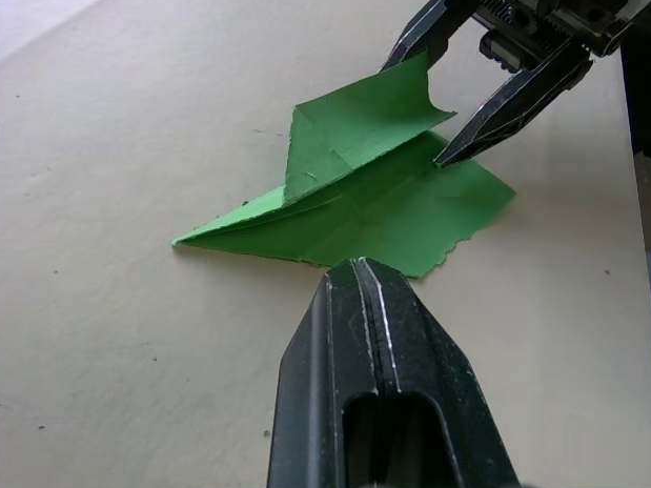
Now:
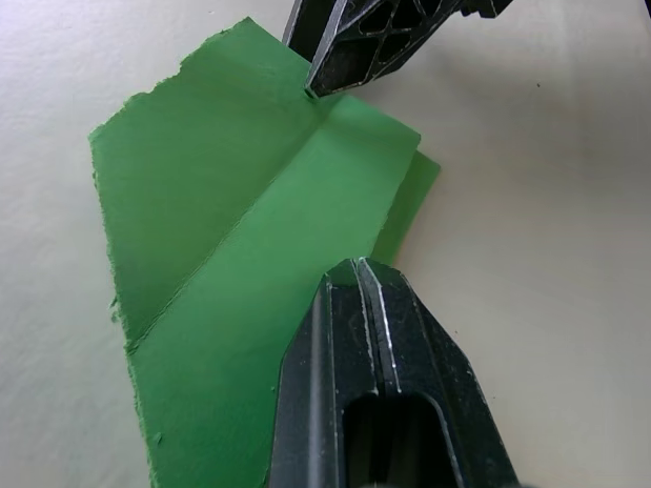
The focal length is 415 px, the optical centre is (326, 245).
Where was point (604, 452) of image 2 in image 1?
[526, 346]
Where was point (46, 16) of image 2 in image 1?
[173, 45]
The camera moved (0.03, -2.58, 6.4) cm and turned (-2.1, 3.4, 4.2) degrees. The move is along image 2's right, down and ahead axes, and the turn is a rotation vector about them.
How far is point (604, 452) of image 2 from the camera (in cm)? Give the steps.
Same point in image 1: (526, 346)
Lens distortion: small
With the camera's turn undone = (526, 346) rotated by (2.1, -3.4, -4.2) degrees = (501, 314)
Shift in y = 314 − 452 = -138 px
Pixels from centre = 314 − 245 = 69 px
Depth = (focal length × move down − pixels from centre × move ahead) / shift = (415 × (-2.58) − 69 × 6.4) / (-138) = (-1070.7 − 441.6) / (-138) = -1512.3 / (-138) = 11.0 cm
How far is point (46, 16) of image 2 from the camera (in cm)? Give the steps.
Same point in image 1: (173, 45)
Lens distortion: small
With the camera's turn undone = (173, 45) rotated by (2.1, -3.4, -4.2) degrees = (126, 34)
Shift in x = 126 − 46 = 80 px
Pixels from centre = 126 − 326 = -200 px
Depth = (focal length × move right − pixels from centre × move ahead) / shift = (415 × 0.03 − (-200) × 6.4) / 80 = (12.45 − (-1280)) / 80 = 1292.45 / 80 = 16.2 cm
